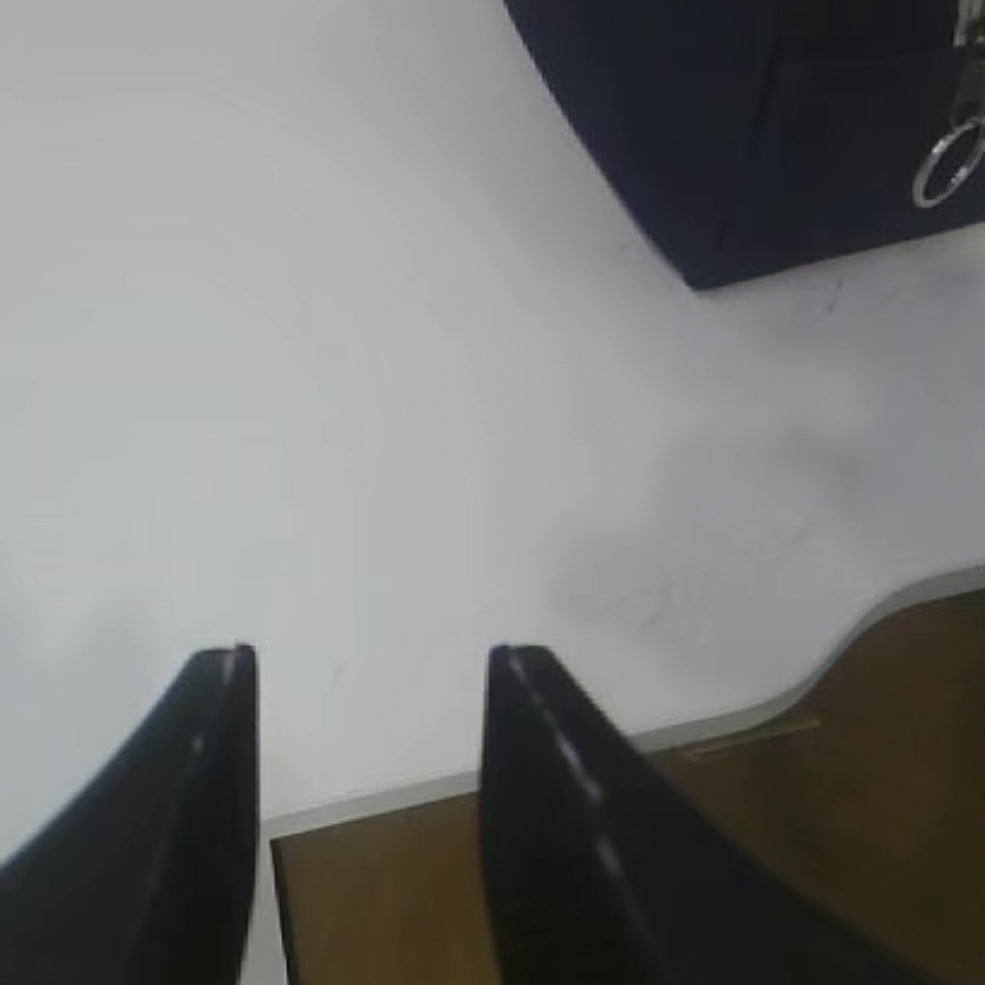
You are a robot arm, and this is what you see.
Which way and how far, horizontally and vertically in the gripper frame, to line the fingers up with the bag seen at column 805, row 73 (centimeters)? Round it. 12 centimeters to the right, then 5 centimeters up.
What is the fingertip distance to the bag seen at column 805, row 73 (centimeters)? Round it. 27 centimeters.
